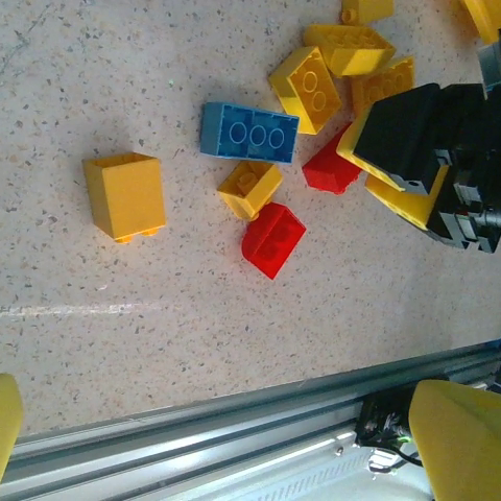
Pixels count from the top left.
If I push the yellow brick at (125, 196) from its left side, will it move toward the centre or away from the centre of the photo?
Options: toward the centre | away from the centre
toward the centre
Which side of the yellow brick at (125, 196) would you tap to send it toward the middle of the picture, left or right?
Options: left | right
left
